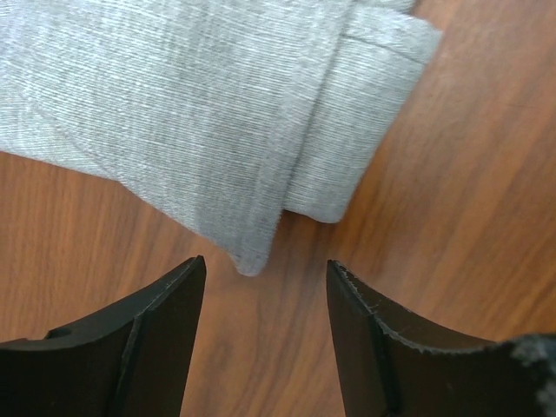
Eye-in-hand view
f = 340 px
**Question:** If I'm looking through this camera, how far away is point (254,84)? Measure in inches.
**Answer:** 4.3 inches

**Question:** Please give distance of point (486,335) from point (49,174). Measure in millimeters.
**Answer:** 238 millimeters

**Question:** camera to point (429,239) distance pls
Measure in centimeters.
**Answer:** 15.6 centimeters

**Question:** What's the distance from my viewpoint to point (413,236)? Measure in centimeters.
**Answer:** 15.6 centimeters

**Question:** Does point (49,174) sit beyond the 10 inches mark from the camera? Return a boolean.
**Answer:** False

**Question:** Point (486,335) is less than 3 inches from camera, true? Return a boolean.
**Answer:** False

